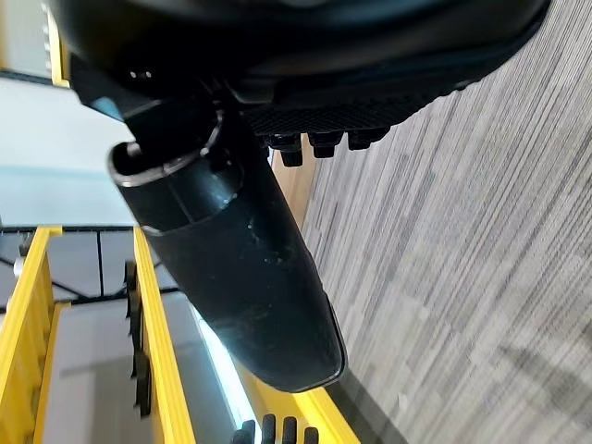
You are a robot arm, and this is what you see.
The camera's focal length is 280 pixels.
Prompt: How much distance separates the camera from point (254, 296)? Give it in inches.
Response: 2.9 inches

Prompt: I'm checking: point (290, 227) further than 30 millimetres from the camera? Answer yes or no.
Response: yes

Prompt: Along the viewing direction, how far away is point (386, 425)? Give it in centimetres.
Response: 82.6 centimetres

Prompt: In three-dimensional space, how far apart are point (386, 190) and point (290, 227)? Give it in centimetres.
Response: 82.6 centimetres

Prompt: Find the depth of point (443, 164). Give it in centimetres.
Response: 69.5 centimetres

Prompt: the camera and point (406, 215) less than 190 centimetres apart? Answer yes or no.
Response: yes

